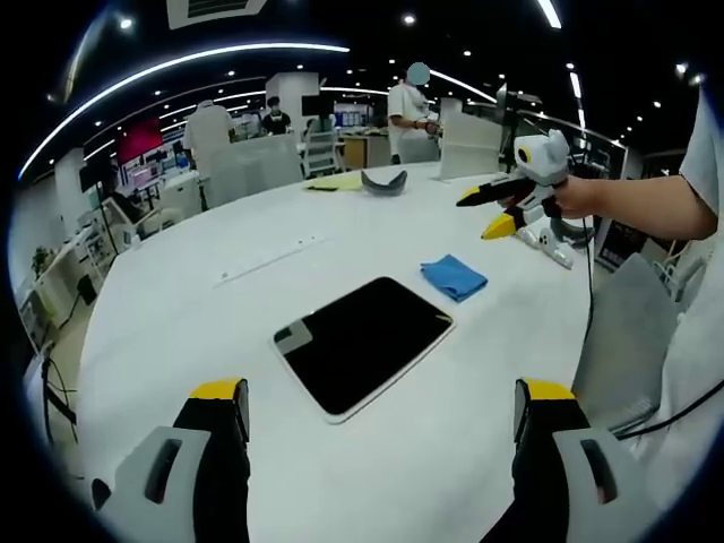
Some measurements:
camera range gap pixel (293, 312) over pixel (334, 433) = 5.8 inches
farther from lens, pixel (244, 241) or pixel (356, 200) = pixel (356, 200)
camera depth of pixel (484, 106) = 173.6 inches
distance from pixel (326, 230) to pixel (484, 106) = 247.7 inches
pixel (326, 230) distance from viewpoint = 23.8 inches
